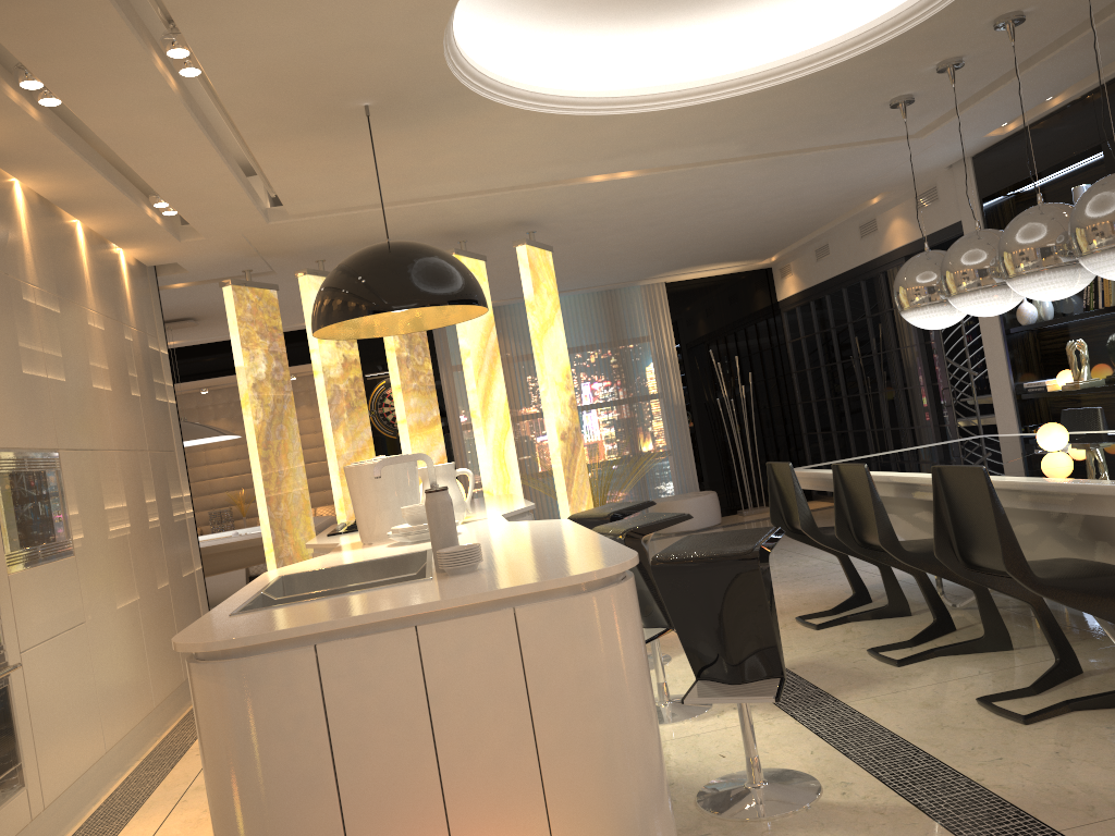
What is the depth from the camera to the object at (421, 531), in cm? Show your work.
Edges: (388, 531), (465, 527)
Real size across the view ≈ 28.0 cm
Size in pixels = √((465 - 388)² + (531 - 527)²) = 77 px
Focal length ≈ 970 px
Depth = focal length · real size / size in pixels = 970 · 28.0 / 77 = 352.7 cm
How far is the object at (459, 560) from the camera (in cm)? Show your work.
Edges: (437, 563), (482, 554)
Real size across the view ≈ 11.4 cm
Size in pixels = √((482 - 437)² + (563 - 554)²) = 46 px
Depth = focal length · real size / size in pixels = 970 · 11.4 / 46 = 240.4 cm
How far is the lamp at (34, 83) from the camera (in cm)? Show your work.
Edges: (14, 67), (58, 107)
Real size across the view ≈ 21.0 cm
Size in pixels = √((58 - 14)² + (107 - 67)²) = 59 px
Depth = focal length · real size / size in pixels = 970 · 21.0 / 59 = 345.3 cm
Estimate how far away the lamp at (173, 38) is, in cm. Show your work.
Edges: (168, 24), (186, 58)
Real size across the view ≈ 13.0 cm
Size in pixels = √((186 - 168)² + (58 - 24)²) = 38 px
Depth = focal length · real size / size in pixels = 970 · 13.0 / 38 = 331.8 cm
